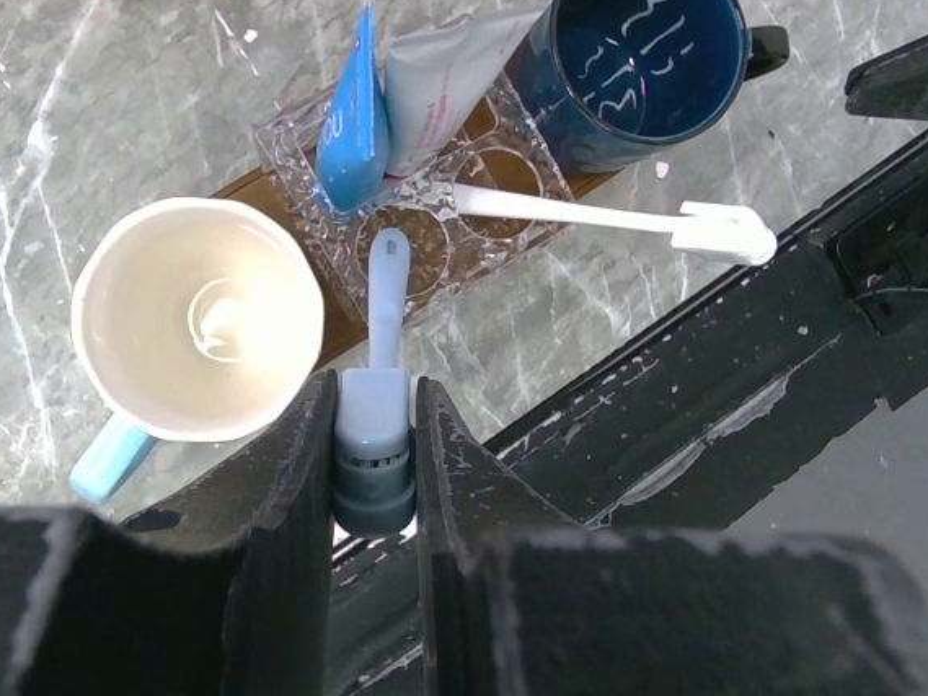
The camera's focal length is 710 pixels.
Question: How wide must the gripper open to fit around the light blue mug seen at (196,320)?
Answer: 3.1 in

Question: Which object, the light blue mug seen at (196,320) or the white tube seen at (446,64), has more distance to the camera?
Answer: the light blue mug

Question: farther from camera: the dark blue mug seen at (636,59) or the white toothbrush seen at (718,232)?
Answer: the dark blue mug

